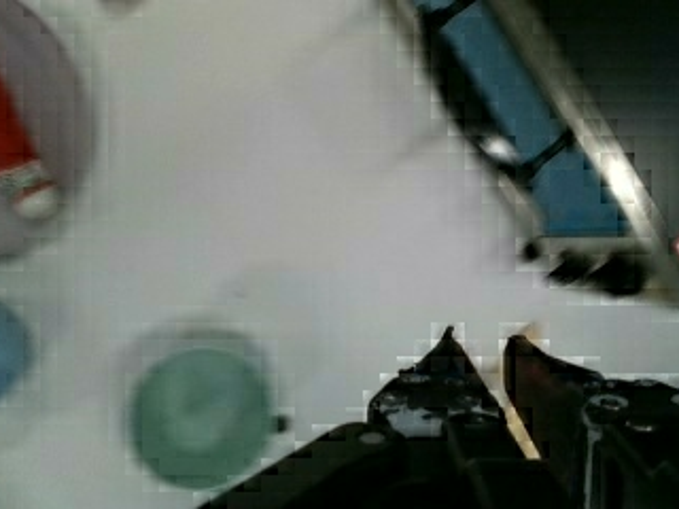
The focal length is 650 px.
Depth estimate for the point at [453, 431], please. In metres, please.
Its depth is about 0.109 m.

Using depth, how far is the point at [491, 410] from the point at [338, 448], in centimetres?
Around 3.4 cm, point to point.

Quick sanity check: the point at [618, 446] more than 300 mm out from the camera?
No

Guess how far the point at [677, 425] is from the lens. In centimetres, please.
The depth is 11.1 cm.

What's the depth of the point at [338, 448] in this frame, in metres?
The depth is 0.105 m.

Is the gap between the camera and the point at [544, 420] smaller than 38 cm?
Yes

